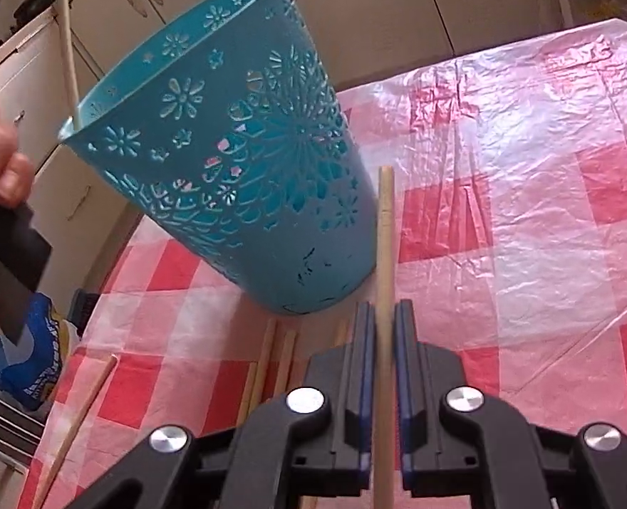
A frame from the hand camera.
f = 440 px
camera to the red-and-white checked tablecloth @ x=596, y=231 distance pls
Reply in plain English.

It's 181 millimetres away.

please estimate depth for the blue bag @ x=33, y=359
Reply in plain English.

About 641 millimetres.

Please give distance of the red-and-white checked tablecloth @ x=596, y=231 from point x=389, y=59. Reply in plain English.

~1024 millimetres

What's the distance from my viewpoint to the cup @ x=233, y=145? Reply in plain English.

Looks like 166 millimetres.

For point x=543, y=370 and point x=389, y=59, whose distance to the camera is larger? Reply in plain English.

Point x=389, y=59, it's more distant.

which one closer to camera, point x=352, y=35 or point x=427, y=372? Reply in plain English.

Going with point x=427, y=372.

